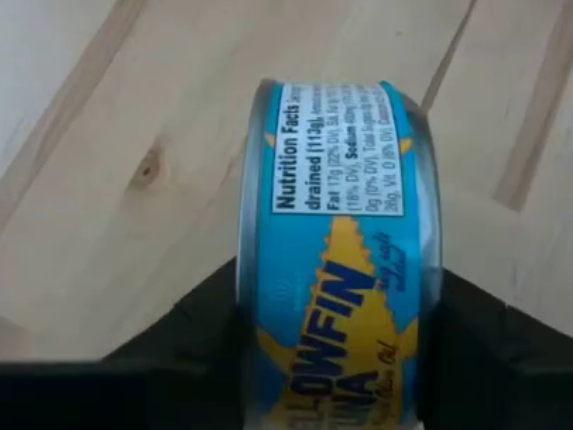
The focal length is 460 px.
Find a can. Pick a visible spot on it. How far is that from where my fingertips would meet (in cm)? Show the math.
Where the fingertips would meet: pixel (328, 266), depth ≈ 11.0 cm
Can: pixel (340, 230), depth ≈ 7.8 cm
Ahead = object depth − fingertip depth = 7.8 − 11.0 = -3.2 cm
Right of the fingertips ≈ -0.1 cm
Down from the fingertips ≈ -1.2 cm
Straight-line distance = √(ahead² + right² + down²) = √((-3.2)² + (-0.1)² + (-1.2)²) = 3.4 cm
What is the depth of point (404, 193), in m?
0.080
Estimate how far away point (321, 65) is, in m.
0.177
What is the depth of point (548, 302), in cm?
15.4
